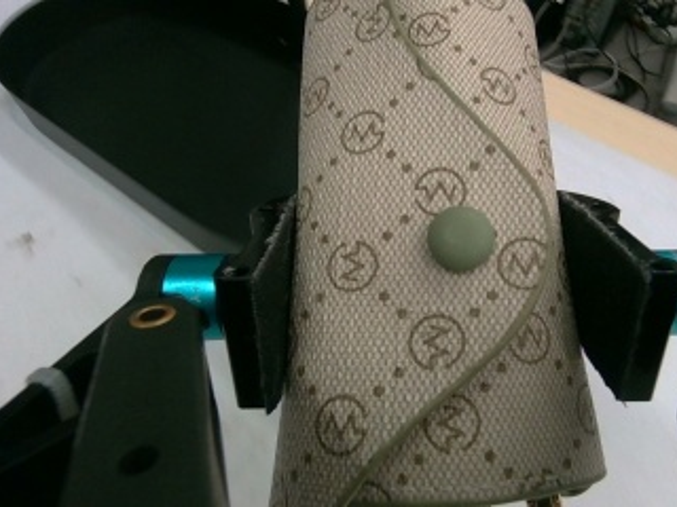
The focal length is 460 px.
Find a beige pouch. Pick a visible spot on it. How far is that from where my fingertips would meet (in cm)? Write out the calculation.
Where the fingertips would meet: at (429, 279), depth ≈ 11.2 cm
Beige pouch: at (438, 417), depth ≈ 7.3 cm
Forward = object depth - fingertip depth = 7.3 - 11.2 = -3.9 cm
Right of the fingertips ≈ -0.1 cm
Down from the fingertips ≈ 2.0 cm
Total distance = sqrt(forward^2 + right^2 + down^2) = sqrt((-3.9)^2 + (-0.1)^2 + 2.0^2) = 4.4 cm
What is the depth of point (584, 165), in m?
0.257
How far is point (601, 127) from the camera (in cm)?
28.2
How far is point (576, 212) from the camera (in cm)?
9.3
